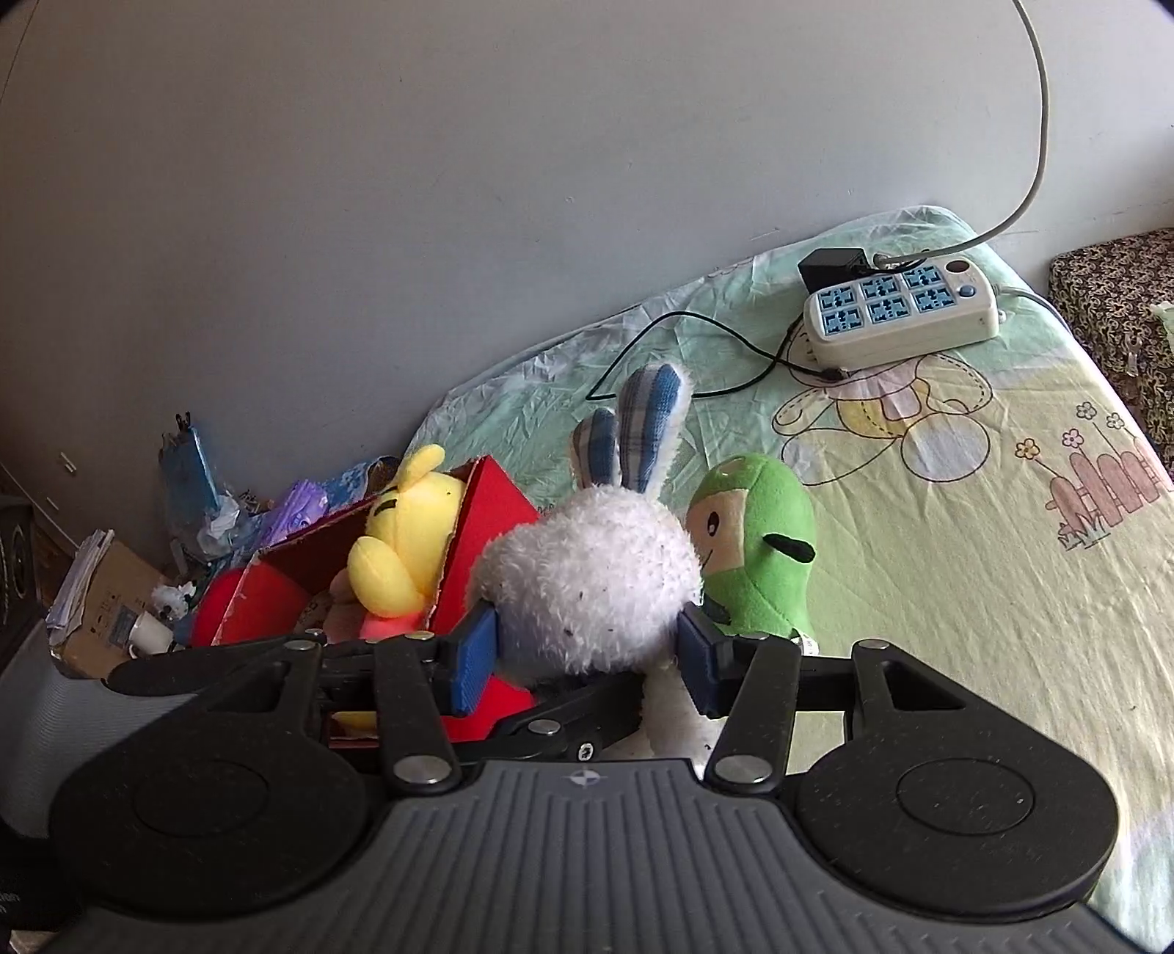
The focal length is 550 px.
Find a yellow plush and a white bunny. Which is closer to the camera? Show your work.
Yellow plush: at (393, 564), depth ~ 27.3 cm
White bunny: at (588, 588), depth ~ 12.8 cm
Depths: 12.8 < 27.3
Closer: white bunny
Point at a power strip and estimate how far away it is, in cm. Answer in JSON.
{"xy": [935, 306], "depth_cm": 35.7}
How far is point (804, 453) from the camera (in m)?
0.383
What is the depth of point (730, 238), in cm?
61.1
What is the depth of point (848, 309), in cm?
41.3
